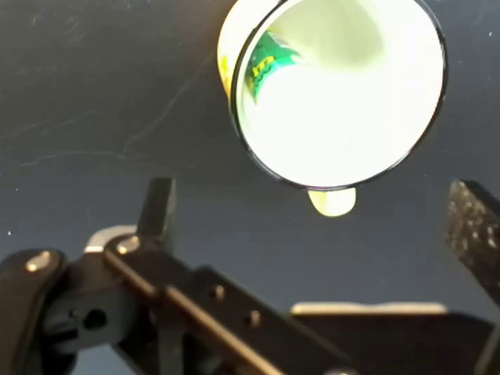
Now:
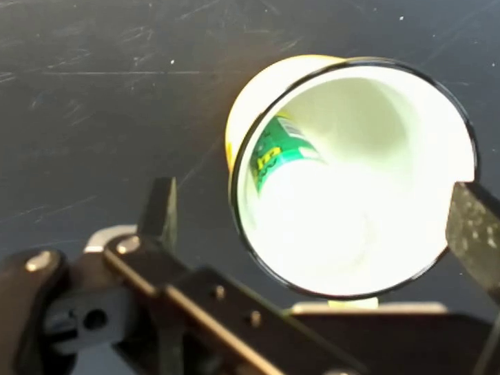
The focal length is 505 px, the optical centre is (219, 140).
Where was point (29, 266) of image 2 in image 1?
on the gripper
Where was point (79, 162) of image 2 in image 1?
[79, 78]
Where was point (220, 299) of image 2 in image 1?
on the gripper
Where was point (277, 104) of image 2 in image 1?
[268, 20]
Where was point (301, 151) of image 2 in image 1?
[292, 57]
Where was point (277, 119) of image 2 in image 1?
[268, 33]
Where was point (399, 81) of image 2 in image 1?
out of view
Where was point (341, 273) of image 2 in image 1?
[325, 166]
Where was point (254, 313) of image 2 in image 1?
on the gripper
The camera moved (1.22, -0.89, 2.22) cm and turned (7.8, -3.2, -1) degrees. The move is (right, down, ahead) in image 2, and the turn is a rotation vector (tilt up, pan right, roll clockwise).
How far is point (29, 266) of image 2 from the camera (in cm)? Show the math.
In image 1: it moves with the camera, so can't triangulate
Depth ≈ 10.4 cm
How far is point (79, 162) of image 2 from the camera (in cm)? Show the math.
In image 1: (79, 78)
Lens distortion: small
With the camera's turn undone = (79, 78) rotated by (-7.8, 3.2, 1) degrees = (110, 145)
Shift in x = 110 - 79 = 31 px
Pixels from centre = 110 - 219 = -109 px
Depth = (focal length × move right - pixels from centre × move ahead) / shift = (505 × 1.22 - (-109) × 2.22) / 31 = (616.1 - (-241.98)) / 31 = 858.08 / 31 = 27.7 cm
